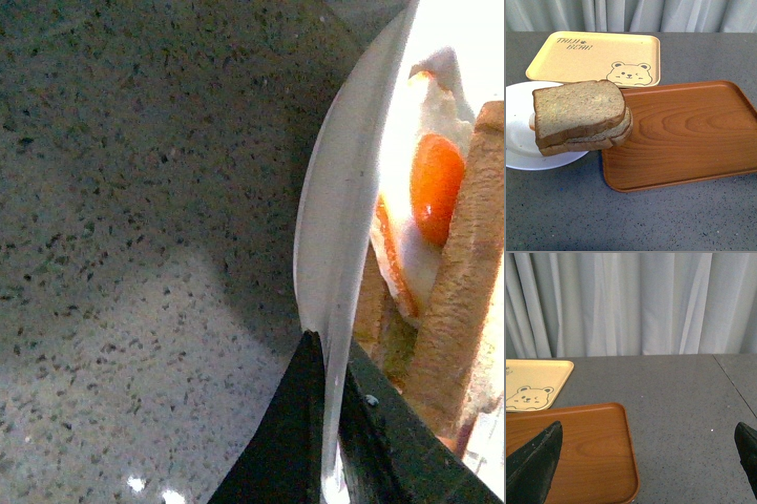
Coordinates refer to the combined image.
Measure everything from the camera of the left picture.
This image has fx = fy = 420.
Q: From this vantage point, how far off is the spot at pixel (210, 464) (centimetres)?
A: around 15.2 cm
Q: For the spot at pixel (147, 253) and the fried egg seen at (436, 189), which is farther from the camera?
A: the fried egg seen at (436, 189)
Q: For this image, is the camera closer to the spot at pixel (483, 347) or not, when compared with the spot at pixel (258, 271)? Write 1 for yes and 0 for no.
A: 1
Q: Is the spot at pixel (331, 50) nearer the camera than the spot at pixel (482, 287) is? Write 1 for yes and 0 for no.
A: 0
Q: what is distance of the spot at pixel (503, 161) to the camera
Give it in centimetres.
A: around 12.1 cm
